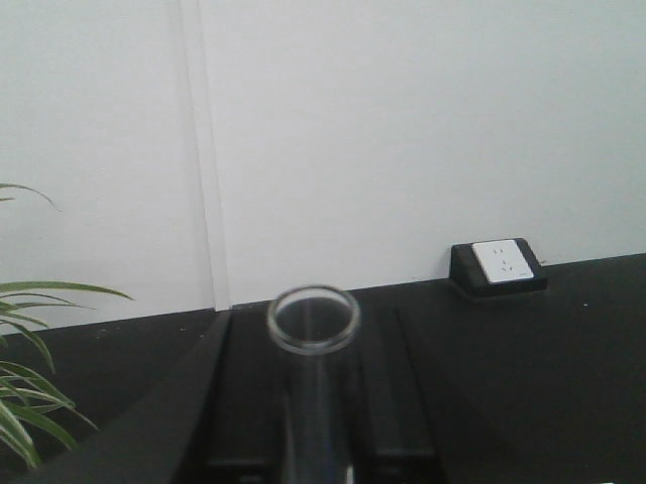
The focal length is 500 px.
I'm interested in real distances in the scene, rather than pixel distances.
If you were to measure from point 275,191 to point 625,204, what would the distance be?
0.703 metres

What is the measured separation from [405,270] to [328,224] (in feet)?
0.600

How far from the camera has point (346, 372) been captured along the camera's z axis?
0.093 meters

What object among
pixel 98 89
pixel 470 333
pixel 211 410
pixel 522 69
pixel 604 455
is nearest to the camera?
pixel 211 410

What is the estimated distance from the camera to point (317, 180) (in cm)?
83.7

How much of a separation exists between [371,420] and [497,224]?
0.927m

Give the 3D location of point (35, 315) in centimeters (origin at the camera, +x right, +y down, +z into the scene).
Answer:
(-44.6, 15.1, 80.1)

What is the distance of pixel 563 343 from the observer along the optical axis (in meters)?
0.752

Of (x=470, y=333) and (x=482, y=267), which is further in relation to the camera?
(x=482, y=267)

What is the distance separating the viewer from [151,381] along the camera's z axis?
2.248 feet

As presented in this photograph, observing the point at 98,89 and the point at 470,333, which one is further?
the point at 470,333

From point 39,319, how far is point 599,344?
86.7 centimetres

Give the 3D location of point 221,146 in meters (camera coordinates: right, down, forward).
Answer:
(-0.146, -0.117, 0.782)

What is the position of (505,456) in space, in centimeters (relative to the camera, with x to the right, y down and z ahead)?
(2.7, 3.4, 7.2)

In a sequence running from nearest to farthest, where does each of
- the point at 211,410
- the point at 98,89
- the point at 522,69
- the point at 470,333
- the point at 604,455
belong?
the point at 211,410 < the point at 604,455 < the point at 98,89 < the point at 470,333 < the point at 522,69

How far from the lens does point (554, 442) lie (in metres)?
0.571

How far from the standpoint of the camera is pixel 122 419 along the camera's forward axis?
0.077 m

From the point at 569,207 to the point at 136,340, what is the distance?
32.37 inches

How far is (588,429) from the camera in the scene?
58.7 cm

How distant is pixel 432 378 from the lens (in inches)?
3.60

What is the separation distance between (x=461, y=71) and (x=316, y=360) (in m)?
0.827

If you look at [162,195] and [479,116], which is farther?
[479,116]

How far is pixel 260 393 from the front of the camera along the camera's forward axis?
8.8 cm
